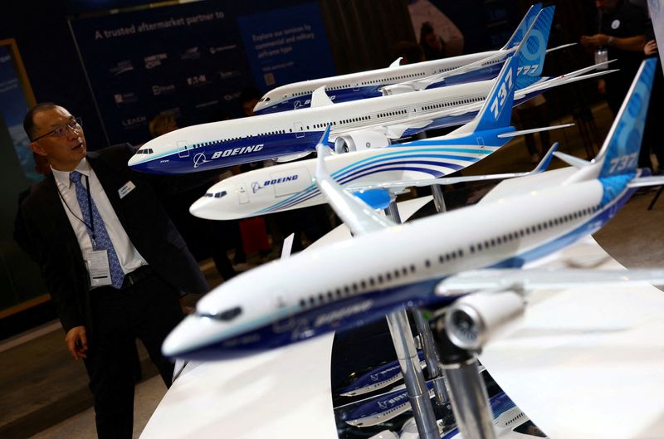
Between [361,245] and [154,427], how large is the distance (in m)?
2.75

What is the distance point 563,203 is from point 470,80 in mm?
2642

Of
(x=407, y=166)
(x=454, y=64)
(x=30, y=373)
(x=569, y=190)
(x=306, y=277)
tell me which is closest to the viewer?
(x=306, y=277)

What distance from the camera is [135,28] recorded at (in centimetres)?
1031

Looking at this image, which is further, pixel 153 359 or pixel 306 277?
pixel 153 359

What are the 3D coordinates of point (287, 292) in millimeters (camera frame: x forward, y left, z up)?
(2338, 148, -244)

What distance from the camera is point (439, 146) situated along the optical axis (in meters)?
3.83

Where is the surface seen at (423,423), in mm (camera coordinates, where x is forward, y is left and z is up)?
(4000, -523, -1165)

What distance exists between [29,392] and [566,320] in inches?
265

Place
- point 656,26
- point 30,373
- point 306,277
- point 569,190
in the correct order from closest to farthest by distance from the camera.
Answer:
point 306,277 → point 569,190 → point 656,26 → point 30,373

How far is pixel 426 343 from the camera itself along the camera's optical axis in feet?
15.6

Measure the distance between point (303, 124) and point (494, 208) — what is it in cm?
206

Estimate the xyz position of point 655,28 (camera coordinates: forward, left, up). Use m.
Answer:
(4.48, -2.06, 1.22)

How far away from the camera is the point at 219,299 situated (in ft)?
7.76

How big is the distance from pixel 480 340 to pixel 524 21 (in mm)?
3651

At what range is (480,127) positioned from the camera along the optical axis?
3977 millimetres

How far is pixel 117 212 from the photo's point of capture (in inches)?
188

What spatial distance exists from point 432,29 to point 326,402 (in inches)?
343

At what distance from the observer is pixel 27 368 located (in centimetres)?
930

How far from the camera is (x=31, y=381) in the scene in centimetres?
887

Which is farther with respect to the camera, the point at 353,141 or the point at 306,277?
the point at 353,141

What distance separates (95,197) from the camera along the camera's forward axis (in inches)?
189
